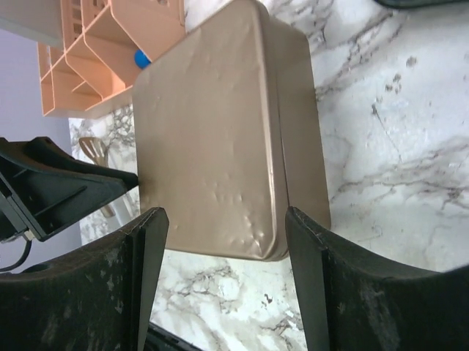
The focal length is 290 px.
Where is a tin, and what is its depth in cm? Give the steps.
Location: (205, 146)
Edge pixels: (212, 16), (240, 257)
Span in the image = √((240 - 212)² + (257 - 16)²) = 243 px
Physical span ≈ 18.0 cm
Depth = focal length × physical span / span in the image = 290 × 18.0 / 243 = 21.5 cm
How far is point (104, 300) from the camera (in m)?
0.08
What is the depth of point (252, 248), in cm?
19.9
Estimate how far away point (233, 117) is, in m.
0.21
